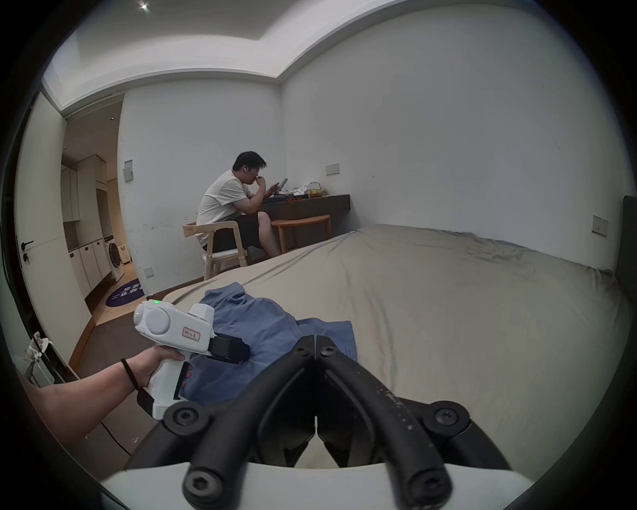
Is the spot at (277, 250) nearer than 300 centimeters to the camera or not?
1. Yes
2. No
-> 1
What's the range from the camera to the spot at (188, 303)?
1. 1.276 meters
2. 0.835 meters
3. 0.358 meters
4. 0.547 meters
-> 4
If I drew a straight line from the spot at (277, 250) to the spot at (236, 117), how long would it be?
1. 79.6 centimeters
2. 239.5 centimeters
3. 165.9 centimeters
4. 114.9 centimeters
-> 3
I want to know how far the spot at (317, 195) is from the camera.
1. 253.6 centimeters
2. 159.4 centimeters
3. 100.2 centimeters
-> 2
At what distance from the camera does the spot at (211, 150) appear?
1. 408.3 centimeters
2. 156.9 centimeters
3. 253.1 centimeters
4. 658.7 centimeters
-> 2
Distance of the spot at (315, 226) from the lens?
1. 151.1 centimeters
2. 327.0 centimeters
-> 1
